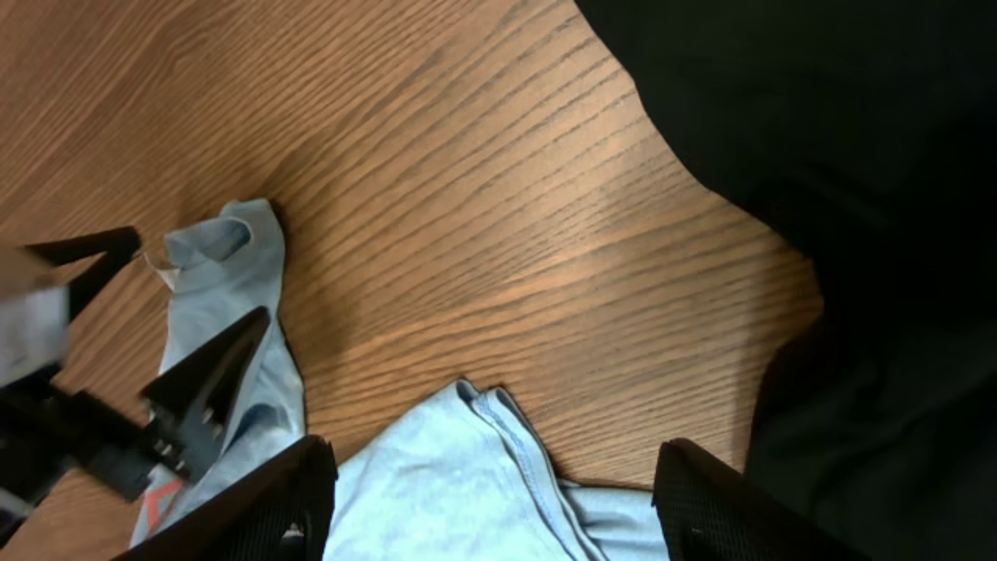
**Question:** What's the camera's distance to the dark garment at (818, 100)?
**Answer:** 187 millimetres

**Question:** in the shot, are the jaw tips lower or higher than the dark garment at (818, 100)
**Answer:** lower

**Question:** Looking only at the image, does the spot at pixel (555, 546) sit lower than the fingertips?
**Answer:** yes

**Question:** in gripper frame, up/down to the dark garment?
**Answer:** 54 millimetres up

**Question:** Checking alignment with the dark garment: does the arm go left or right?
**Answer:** right

